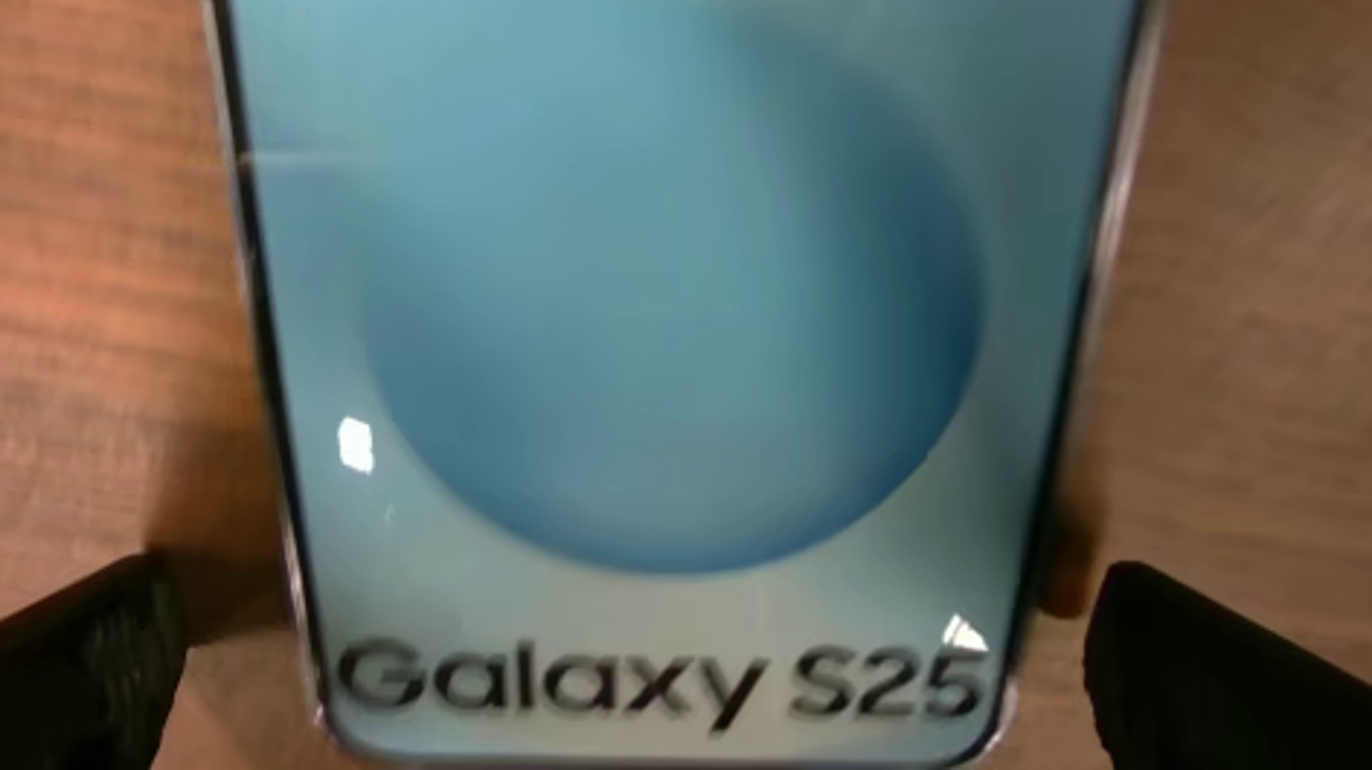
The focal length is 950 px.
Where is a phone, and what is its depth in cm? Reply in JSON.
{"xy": [684, 10], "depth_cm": 7.0}
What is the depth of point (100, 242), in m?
0.082
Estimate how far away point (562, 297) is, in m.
0.078
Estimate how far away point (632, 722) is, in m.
0.094
